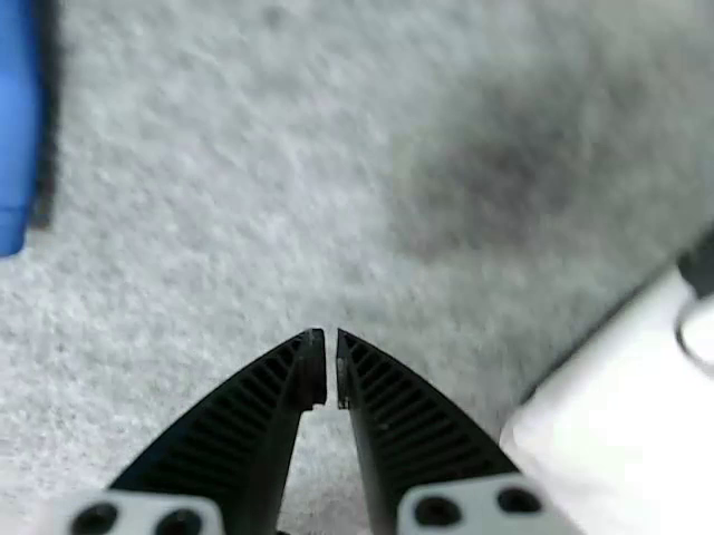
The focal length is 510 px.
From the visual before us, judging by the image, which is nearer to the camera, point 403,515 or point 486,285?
point 403,515

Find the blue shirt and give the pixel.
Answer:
(17,123)

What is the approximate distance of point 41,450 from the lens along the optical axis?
223 millimetres

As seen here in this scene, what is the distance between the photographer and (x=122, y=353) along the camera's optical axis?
0.18 m

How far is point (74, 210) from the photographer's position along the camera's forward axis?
0.15 m

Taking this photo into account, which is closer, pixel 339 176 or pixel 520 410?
pixel 339 176

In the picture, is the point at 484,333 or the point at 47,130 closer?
the point at 47,130

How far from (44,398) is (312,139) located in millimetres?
155

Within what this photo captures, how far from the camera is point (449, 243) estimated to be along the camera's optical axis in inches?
5.62

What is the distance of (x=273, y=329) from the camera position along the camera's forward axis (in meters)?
0.17

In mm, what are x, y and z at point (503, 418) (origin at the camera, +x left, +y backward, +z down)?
(-61, -194, 60)

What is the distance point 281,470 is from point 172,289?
78mm

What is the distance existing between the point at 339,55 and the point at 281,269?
63mm

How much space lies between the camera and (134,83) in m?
0.13

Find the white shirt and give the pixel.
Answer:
(625,435)

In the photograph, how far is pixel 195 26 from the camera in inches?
4.58

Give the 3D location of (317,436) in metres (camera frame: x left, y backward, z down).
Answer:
(0.010, -0.205, 0.071)

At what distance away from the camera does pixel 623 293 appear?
152 mm

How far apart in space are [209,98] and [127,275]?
65mm
